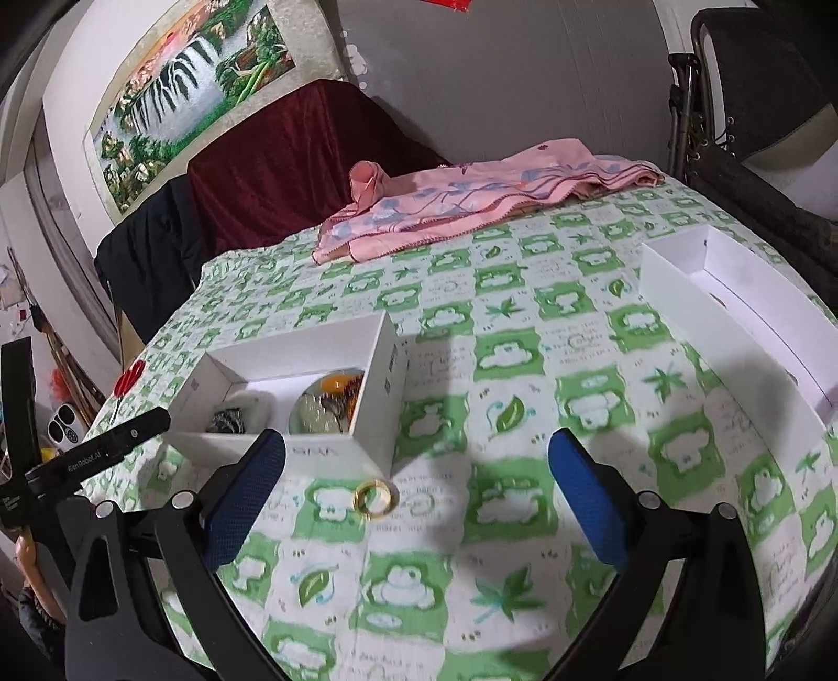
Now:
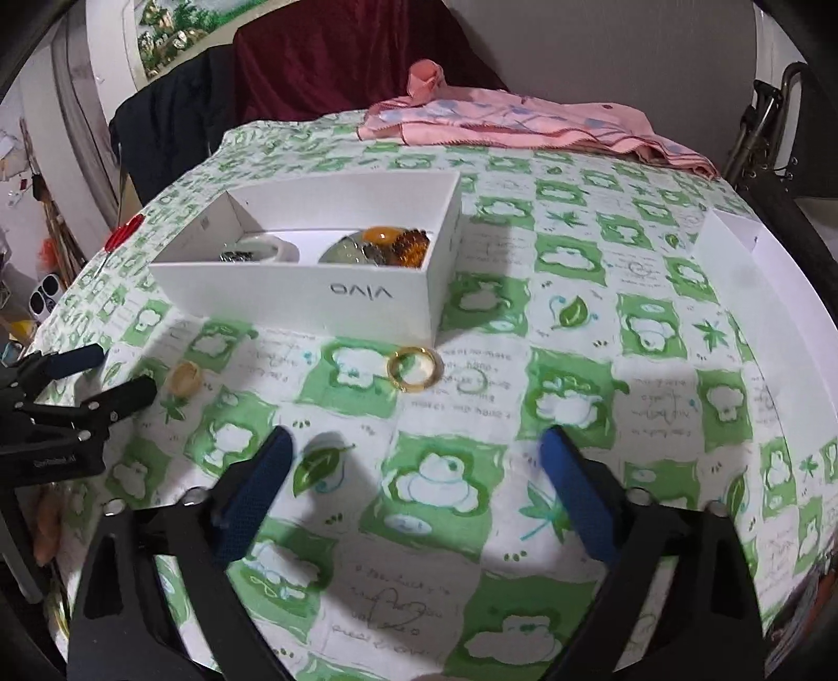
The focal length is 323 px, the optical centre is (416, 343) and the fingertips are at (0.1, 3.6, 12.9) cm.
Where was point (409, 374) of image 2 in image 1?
[373, 504]
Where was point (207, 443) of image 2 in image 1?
[233, 572]
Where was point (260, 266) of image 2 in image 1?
[241, 440]
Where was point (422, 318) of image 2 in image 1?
[369, 462]
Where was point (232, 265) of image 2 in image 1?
[223, 438]
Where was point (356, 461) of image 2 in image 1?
[341, 577]
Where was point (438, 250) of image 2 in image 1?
[368, 404]
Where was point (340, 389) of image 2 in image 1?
[323, 523]
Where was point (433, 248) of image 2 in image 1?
[359, 407]
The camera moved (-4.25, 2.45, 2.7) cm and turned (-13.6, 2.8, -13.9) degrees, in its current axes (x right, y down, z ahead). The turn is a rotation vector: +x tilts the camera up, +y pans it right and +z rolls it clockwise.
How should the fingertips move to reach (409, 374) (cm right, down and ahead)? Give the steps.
Match in image 1: (373, 504)
Lens distortion: too large to triangulate
Estimated depth ≈ 13.9 cm
Right of the camera = (x - centre x) * depth / focal length = (409 - 416) * 13.9 / 323 = -0.3 cm
Down from the camera = (y - centre y) * depth / focal length = (374 - 343) * 13.9 / 323 = 1.3 cm
From the fingertips = (right, down, depth) - fingertips = (-0.3, 1.3, 13.9) - (0.1, 3.6, 12.9) = (-0.4, -2.3, 1.0) cm
Between the fingers? no
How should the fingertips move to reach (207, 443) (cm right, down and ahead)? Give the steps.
Match in image 1: (233, 572)
Lens distortion: too large to triangulate
Estimated depth ≈ 12.2 cm
Right of the camera ≈ -9.7 cm
Down from the camera ≈ 4.7 cm
From the fingertips = (right, down, depth) - fingertips = (-9.7, 4.7, 12.2) - (0.1, 3.6, 12.9) = (-9.8, 1.1, -0.7) cm
Between the fingers? no
